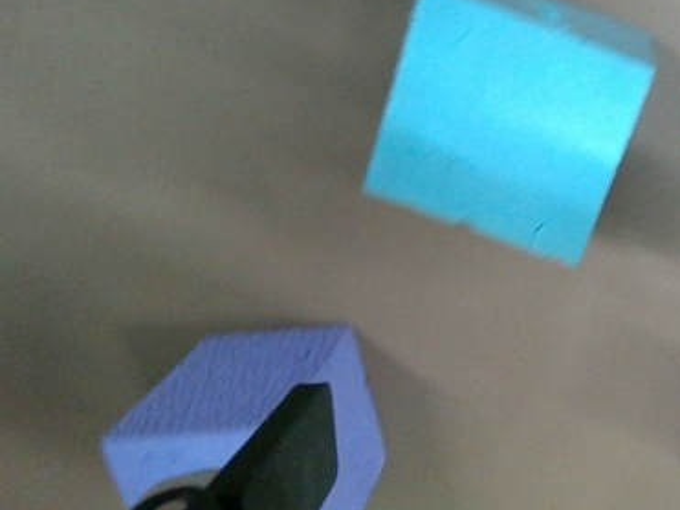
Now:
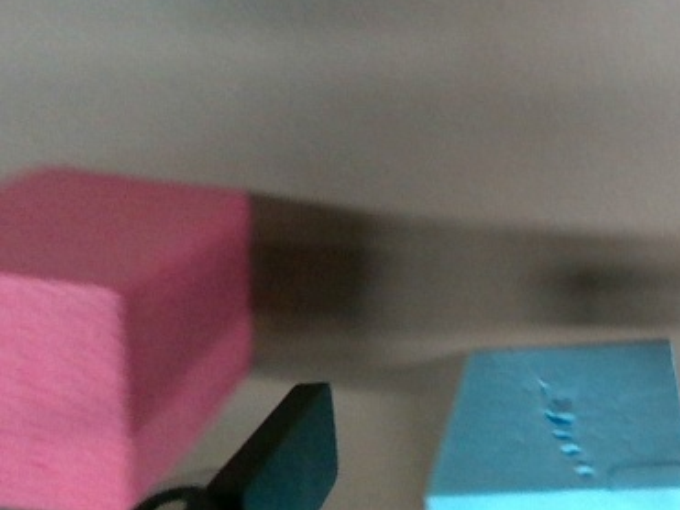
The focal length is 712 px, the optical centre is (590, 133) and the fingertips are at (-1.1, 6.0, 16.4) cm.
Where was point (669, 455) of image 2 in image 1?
[636, 52]
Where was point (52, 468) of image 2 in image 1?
out of view
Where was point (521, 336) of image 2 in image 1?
out of view
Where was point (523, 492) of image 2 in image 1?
[508, 11]
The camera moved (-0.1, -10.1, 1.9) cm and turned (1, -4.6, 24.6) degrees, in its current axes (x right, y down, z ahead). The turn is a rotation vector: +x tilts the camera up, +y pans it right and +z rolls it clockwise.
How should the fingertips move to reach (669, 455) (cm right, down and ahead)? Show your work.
Same point in image 1: (636, 52)
Lens distortion: small
With the camera's turn undone = (636, 52) rotated by (-1, 4.6, -24.6) degrees = (656, 40)
Parallax in y = 40 − 455 = -415 px
Pixels from centre = 40 − 133 = -93 px
Depth = (focal length × move down − pixels from centre × move ahead) / parallax = (712 × (-10.1) − (-93) × 1.9) / (-415) = (-7191.2 − (-176.7)) / (-415) = -7014.5 / (-415) = 16.9 cm
Right of the camera = (x − centre x) × depth / focal length = (669 − 590) × 16.9 / 712 = 1.9 cm
Down from the camera = (y − centre y) × depth / focal length = (455 − 133) × 16.9 / 712 = 7.6 cm
From the fingertips = (right, down, depth) − fingertips = (1.9, 7.6, 16.9) − (-1.1, 6.0, 16.4) = (3.0, 1.6, 0.5) cm
Between the fingers? no
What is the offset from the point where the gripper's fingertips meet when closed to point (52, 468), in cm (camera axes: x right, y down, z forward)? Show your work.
Same point in image 1: out of view, so can't triangulate
Estimated depth ≈ 16.1 cm
Right of the camera ≈ -12.3 cm
Down from the camera ≈ 7.7 cm
From the fingertips = (right, down, depth) − fingertips = (-12.3, 7.7, 16.1) − (-1.1, 6.0, 16.4) = (-11.2, 1.7, -0.3) cm
Between the fingers? no
